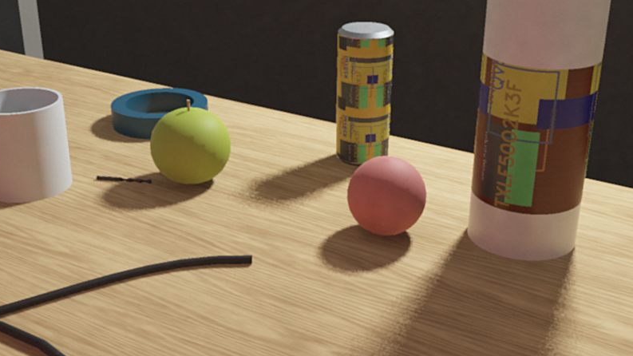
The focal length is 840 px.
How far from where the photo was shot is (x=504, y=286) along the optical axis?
623 mm

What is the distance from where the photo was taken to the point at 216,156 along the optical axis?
76.3 cm

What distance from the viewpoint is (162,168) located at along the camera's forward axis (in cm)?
76.5

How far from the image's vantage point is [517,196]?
0.64 meters

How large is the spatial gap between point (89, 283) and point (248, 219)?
0.525ft

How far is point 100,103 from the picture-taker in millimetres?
1006

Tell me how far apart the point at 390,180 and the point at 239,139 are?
281 mm

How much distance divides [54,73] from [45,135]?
1.335 feet

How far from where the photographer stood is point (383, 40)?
782mm

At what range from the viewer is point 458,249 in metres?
0.68

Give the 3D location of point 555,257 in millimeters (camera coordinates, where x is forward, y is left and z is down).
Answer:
(663, -189, 63)

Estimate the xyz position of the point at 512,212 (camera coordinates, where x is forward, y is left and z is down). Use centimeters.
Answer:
(64.7, -15.1, 2.7)

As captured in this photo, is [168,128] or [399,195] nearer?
[399,195]

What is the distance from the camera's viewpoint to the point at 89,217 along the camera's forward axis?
28.50 inches

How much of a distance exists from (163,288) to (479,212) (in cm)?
25.4

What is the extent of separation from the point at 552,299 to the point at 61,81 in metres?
0.73

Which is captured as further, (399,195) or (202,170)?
(202,170)

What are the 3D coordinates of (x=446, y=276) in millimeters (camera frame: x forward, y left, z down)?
(635, -98, 75)

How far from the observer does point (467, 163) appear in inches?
33.14

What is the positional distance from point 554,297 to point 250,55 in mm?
884
